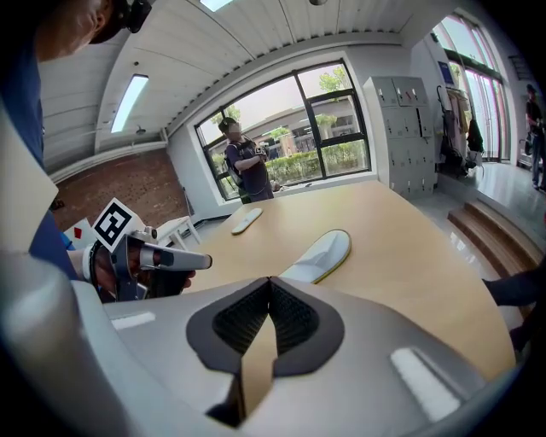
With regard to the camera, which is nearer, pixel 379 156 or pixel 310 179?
pixel 379 156

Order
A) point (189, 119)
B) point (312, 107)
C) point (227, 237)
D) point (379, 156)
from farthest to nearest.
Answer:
1. point (189, 119)
2. point (312, 107)
3. point (379, 156)
4. point (227, 237)

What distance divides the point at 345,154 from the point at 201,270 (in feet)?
8.774

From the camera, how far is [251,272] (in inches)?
13.69

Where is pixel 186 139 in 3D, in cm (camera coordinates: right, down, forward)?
(-206.8, -177.6, 247.6)

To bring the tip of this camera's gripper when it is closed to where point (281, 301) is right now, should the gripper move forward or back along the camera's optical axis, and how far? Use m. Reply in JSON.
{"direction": "back", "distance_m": 0.020}

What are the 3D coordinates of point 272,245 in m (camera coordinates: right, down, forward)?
(-0.001, 0.109, 0.435)

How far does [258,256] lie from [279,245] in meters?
0.077

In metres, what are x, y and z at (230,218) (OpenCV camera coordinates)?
(-0.278, 0.034, 0.824)

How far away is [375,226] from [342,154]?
2.329 meters

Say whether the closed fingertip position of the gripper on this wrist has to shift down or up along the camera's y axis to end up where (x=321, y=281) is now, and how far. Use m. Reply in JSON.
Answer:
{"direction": "down", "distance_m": 0.098}

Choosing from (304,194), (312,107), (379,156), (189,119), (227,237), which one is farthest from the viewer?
(189,119)

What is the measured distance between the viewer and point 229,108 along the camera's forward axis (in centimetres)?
221.2

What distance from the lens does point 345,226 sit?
0.394 metres

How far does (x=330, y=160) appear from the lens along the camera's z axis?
2.215m

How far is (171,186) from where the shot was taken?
2844 millimetres

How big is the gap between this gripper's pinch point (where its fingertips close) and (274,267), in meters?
0.253

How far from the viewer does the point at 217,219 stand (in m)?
3.347

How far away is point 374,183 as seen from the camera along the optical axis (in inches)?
24.35

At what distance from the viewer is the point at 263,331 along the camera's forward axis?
192 millimetres

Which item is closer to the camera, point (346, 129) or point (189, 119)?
point (346, 129)

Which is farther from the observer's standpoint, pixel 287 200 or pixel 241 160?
pixel 241 160

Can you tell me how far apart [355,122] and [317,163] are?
3.398 ft

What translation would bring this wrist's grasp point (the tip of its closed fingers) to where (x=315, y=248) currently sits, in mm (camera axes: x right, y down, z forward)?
(119, 40, 216)

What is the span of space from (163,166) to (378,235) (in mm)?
4140

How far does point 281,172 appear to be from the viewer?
2651mm

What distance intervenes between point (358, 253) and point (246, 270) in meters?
0.316
